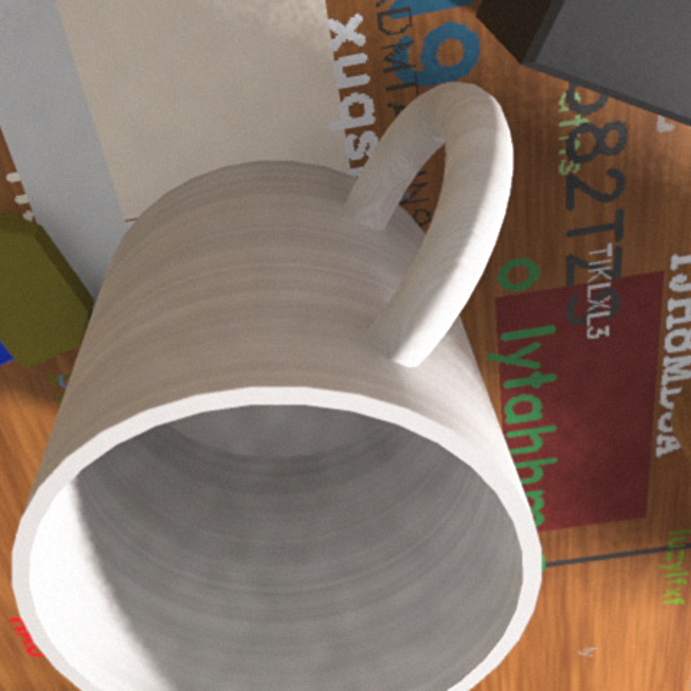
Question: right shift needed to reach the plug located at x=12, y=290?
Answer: No.

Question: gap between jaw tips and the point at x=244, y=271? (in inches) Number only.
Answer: 2.7

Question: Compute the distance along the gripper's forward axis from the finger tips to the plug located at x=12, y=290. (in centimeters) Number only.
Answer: 10.7

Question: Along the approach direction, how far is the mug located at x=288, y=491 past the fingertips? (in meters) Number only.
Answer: 0.099

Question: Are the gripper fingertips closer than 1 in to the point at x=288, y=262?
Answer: No.

